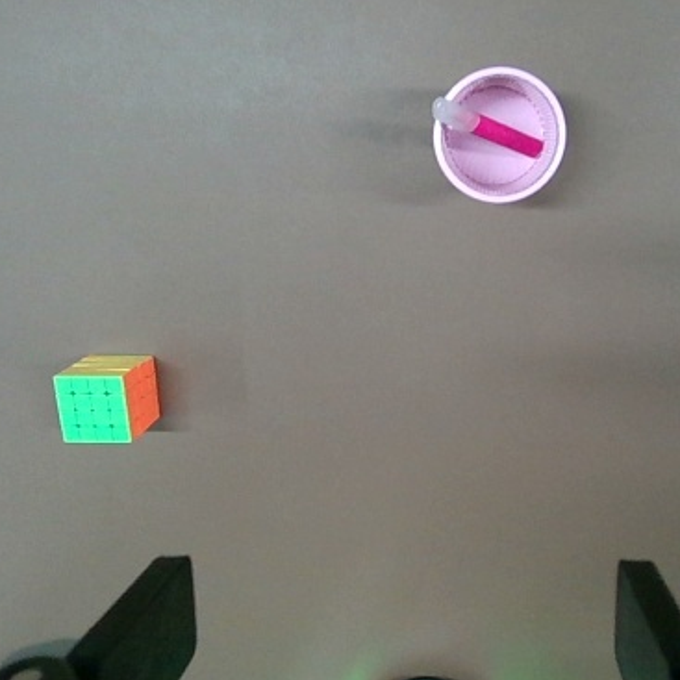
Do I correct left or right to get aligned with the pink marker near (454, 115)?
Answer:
Right.
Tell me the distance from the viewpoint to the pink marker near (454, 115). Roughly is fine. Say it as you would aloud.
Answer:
Forty-seven centimetres.
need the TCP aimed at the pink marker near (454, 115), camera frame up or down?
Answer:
Up.
